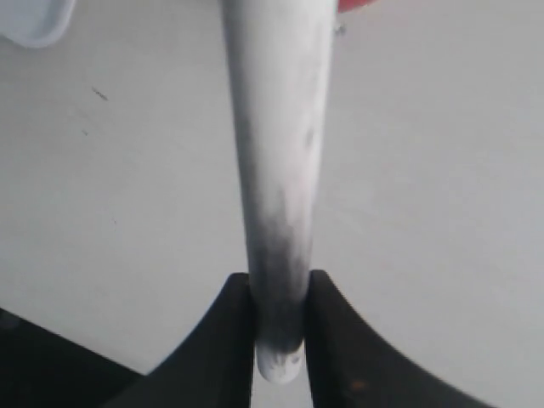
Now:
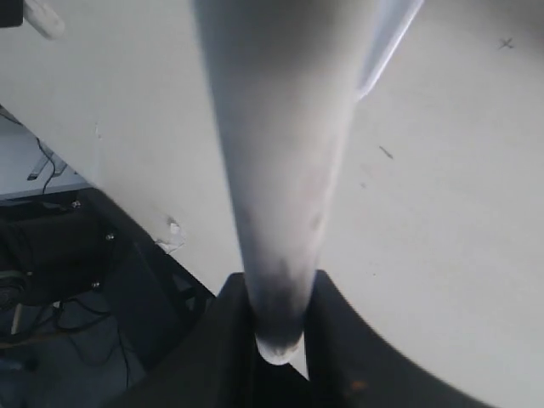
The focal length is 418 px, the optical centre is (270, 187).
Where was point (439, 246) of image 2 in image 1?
[168, 182]
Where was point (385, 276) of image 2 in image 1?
[128, 224]
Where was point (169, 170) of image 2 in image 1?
out of view
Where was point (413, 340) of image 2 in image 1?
[166, 279]
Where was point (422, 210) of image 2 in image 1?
[146, 149]
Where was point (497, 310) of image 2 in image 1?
[226, 231]
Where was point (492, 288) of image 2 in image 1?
[218, 212]
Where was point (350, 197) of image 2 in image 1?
[76, 148]
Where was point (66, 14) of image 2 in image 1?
out of view
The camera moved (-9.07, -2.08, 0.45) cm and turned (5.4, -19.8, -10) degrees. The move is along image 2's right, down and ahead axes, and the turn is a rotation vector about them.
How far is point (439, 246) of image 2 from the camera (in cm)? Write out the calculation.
Same point in image 1: (168, 182)
Lens distortion: small
Corrected for the turn = (168, 182) rotated by (-5.4, 19.8, 10) degrees = (313, 217)
Parallax in x = 313 − 439 = -126 px
Pixels from centre = 313 − 270 = 43 px
Depth = (focal length × move right − pixels from centre × move ahead) ÷ parallax = (418 × (-9.07) − 43 × 0.45) ÷ (-126) = (-3791.26 − 19.35) ÷ (-126) = -3810.61 ÷ (-126) = 30.2 cm
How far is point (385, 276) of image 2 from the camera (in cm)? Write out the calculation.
Same point in image 1: (128, 224)
Lens distortion: small
Corrected for the turn = (128, 224) rotated by (-5.4, 19.8, 10) degrees = (269, 249)
Parallax in x = 269 − 385 = -116 px
Pixels from centre = 269 − 270 = -1 px
Depth = (focal length × move right − pixels from centre × move ahead) ÷ parallax = (418 × (-9.07) − (-1) × 0.45) ÷ (-116) = (-3791.26 − (-0.45)) ÷ (-116) = -3790.81 ÷ (-116) = 32.7 cm
